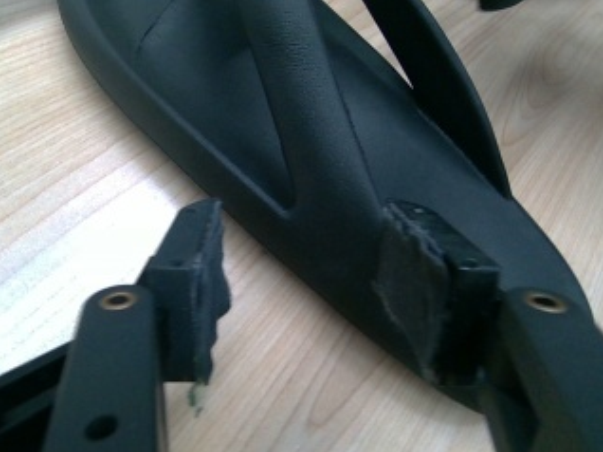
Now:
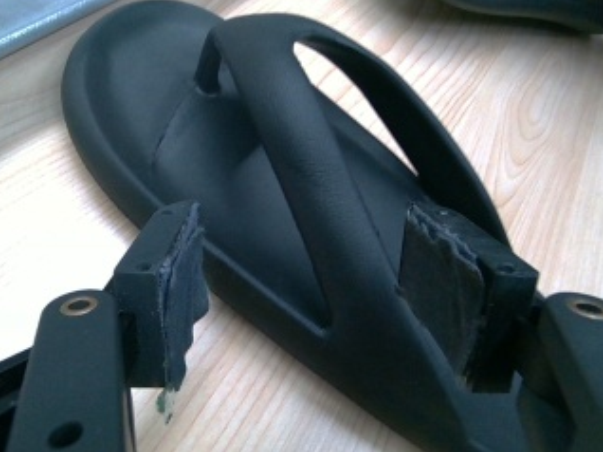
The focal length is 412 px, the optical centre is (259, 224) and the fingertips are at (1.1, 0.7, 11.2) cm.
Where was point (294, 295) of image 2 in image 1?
[262, 175]
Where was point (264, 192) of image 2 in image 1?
[249, 87]
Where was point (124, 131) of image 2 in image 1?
[114, 16]
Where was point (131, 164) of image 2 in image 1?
[119, 46]
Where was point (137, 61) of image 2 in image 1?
out of view
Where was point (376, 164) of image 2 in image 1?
[369, 73]
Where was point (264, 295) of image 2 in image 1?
[234, 174]
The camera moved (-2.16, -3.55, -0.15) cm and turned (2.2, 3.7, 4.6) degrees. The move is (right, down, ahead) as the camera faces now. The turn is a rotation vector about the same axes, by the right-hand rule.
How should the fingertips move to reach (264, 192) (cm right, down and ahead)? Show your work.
In image 1: (249, 87)
Lens distortion: small
Corrected for the turn = (249, 87) rotated by (-2.2, -3.7, -4.6) degrees = (212, 106)
Parallax in y = 106 − 192 = -86 px
Pixels from centre = 106 − 224 = -118 px
Depth = (focal length × move down − pixels from centre × move ahead) ÷ parallax = (412 × (-3.55) − (-118) × (-0.15)) ÷ (-86) = (-1462.6 − 17.7) ÷ (-86) = -1480.3 ÷ (-86) = 17.2 cm
Right of the camera = (x − centre x) × depth ÷ focal length = (264 − 259) × 17.2 ÷ 412 = 0.2 cm
Down from the camera = (y − centre y) × depth ÷ focal length = (192 − 224) × 17.2 ÷ 412 = -1.3 cm
From the fingertips = (right, down, depth) − fingertips = (0.2, -1.3, 17.2) − (1.1, 0.7, 11.2) = (-0.9, -2.0, 6.0) cm
Between the fingers? no
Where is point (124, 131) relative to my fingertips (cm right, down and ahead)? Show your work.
In image 1: (114, 16)
Lens distortion: small
Corrected for the turn = (114, 16) rotated by (-2.2, -3.7, -4.6) degrees = (70, 44)
Parallax in y = 44 − 131 = -87 px
Pixels from centre = 44 − 224 = -180 px
Depth = (focal length × move down − pixels from centre × move ahead) ÷ parallax = (412 × (-3.55) − (-180) × (-0.15)) ÷ (-87) = (-1462.6 − 27) ÷ (-87) = -1489.6 ÷ (-87) = 17.1 cm
Right of the camera = (x − centre x) × depth ÷ focal length = (124 − 259) × 17.1 ÷ 412 = -5.6 cm
Down from the camera = (y − centre y) × depth ÷ focal length = (131 − 224) × 17.1 ÷ 412 = -3.9 cm
From the fingertips = (right, down, depth) − fingertips = (-5.6, -3.9, 17.1) − (1.1, 0.7, 11.2) = (-6.7, -4.6, 5.9) cm
Between the fingers? no
